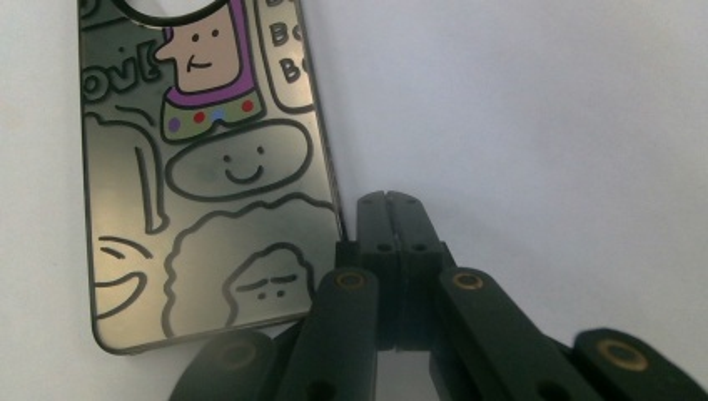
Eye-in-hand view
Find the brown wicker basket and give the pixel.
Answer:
I can't spot any brown wicker basket.
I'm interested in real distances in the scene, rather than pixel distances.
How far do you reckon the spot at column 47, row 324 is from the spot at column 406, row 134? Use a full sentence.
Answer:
A string stretched from the spot at column 47, row 324 to the spot at column 406, row 134 would measure 0.133 m.
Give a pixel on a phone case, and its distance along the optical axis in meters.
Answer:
column 201, row 182, 0.096 m
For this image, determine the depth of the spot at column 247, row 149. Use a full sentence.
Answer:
The spot at column 247, row 149 sits 0.096 m from the camera.
